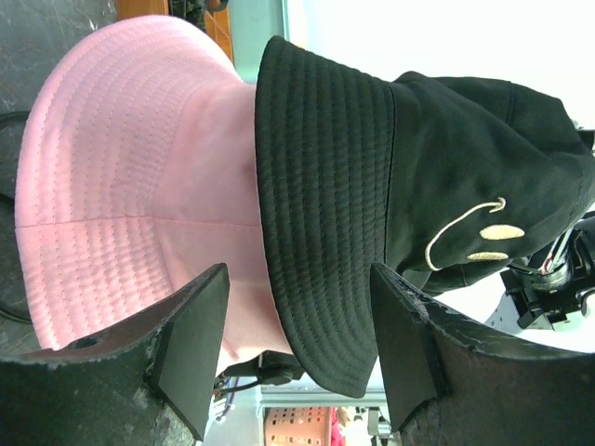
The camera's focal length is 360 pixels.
Q: which way must the pink hat near (121, 162) travel sideways to end up centred in the photo?
A: right
Q: Does the black brim near (325, 115) show up to the left of the hand in the frame? Answer yes or no.
A: no
Q: Imagine someone sliding the black hat near (444, 178) over to the black brim near (325, 115). Right or left, in the image?
A: left
